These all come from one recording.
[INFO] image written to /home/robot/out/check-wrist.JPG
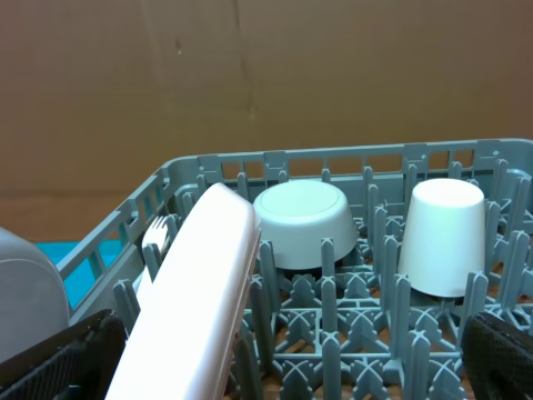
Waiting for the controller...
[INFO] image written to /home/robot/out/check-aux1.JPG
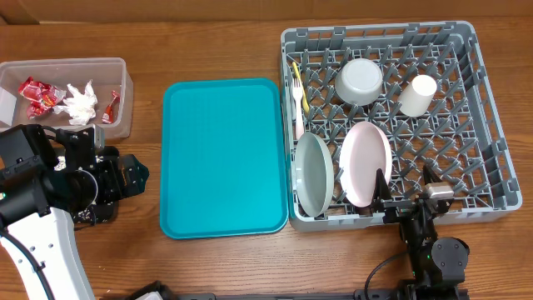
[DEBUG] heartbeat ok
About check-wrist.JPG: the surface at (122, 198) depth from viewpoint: 68.4cm.
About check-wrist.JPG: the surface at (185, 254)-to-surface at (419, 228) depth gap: 18.7cm.
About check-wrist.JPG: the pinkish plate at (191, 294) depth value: 9.9cm.
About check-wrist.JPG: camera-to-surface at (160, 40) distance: 57.7cm.
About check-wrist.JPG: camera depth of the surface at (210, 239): 11.6cm.
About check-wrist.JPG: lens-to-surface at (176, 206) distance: 50.6cm.
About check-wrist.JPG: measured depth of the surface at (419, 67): 53.0cm.
